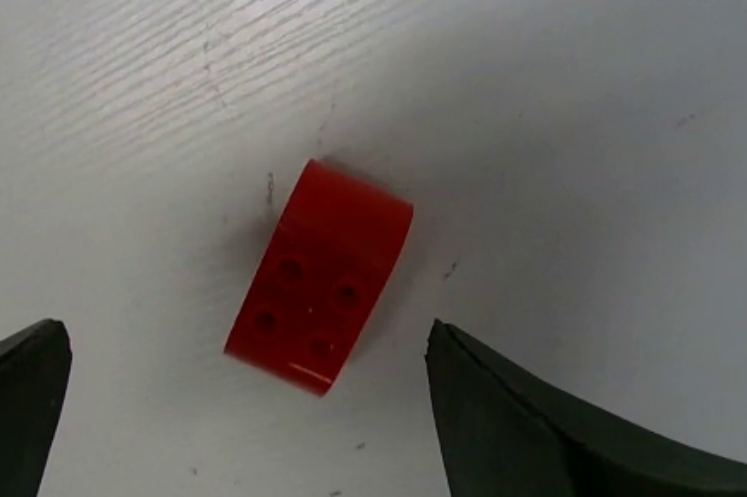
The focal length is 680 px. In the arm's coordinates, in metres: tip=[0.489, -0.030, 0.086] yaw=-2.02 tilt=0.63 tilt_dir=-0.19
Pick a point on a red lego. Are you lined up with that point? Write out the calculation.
Red lego: at (322, 272)
Where the gripper would land if lowered straight down: (273, 295)
Offset right in the picture ≈ 0.014 m
Offset up in the picture ≈ 0.007 m
Picture right, in the arm's axes = (cos(yaw), sin(yaw)) = (cos(-2.02), sin(-2.02)) = (-0.434, -0.901)
Picture up, in the arm's axes = (-sin(yaw), cos(yaw)) = (0.901, -0.434)
Move = offset right × picture right + offset up × picture up = 0.014 × (-0.434, -0.901) + 0.007 × (0.901, -0.434) = (0.000, -0.016) m
New position = tip + move = (0.489, -0.030) + (0.000, -0.016) = (0.489, -0.046) m
Length of the move = √(0.000² + (-0.016)²) = 0.016 m
Lined up (within 0.02 m)? 0.016 < 0.02, so yes
